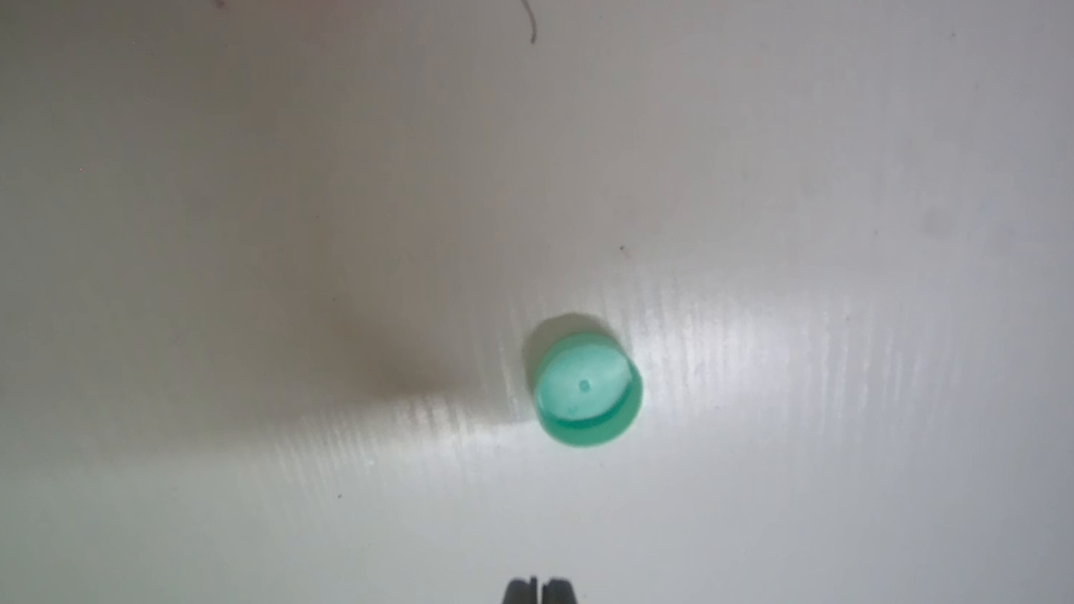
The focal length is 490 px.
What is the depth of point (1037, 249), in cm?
12.4
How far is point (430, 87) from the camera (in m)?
0.097
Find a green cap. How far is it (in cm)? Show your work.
Pixel: (588, 389)
Opposite edges: (553, 344), (615, 436)
Span in the image = sqrt((615 - 553)**2 + (436 - 344)**2) = 111 px
Actual span ~ 2.8 cm
Depth = focal length * actual span / span in the image = 490 * 2.8 / 111 = 12.4 cm
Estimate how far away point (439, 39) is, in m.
0.094
